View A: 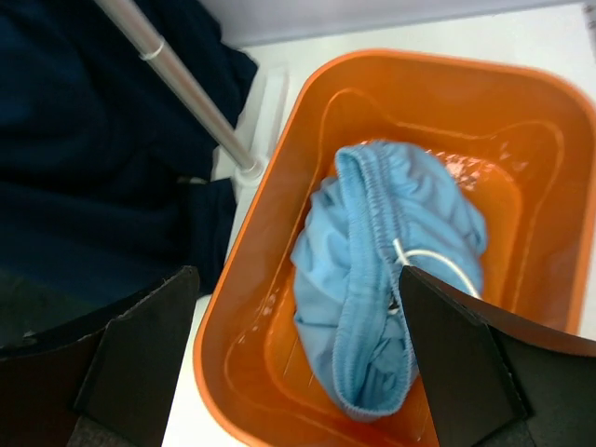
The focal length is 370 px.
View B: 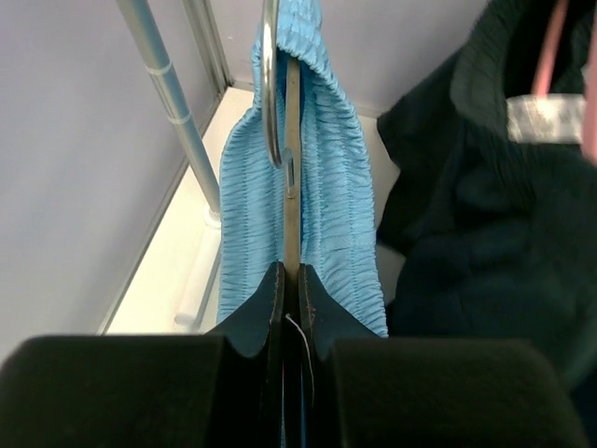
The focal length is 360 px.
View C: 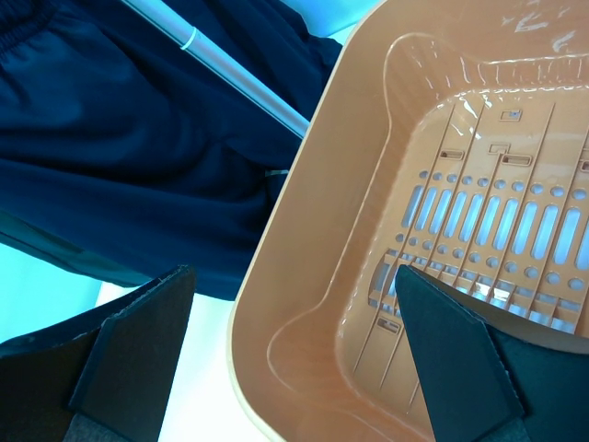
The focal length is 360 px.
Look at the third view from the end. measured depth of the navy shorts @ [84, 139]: 312 mm
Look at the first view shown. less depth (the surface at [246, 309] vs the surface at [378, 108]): the surface at [246, 309]
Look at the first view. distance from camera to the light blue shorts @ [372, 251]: 385 mm
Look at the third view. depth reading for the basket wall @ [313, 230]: 348 mm
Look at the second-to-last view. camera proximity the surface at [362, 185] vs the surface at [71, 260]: the surface at [362, 185]
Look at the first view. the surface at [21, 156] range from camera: 267 mm
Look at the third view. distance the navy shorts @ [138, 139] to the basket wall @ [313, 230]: 192 mm
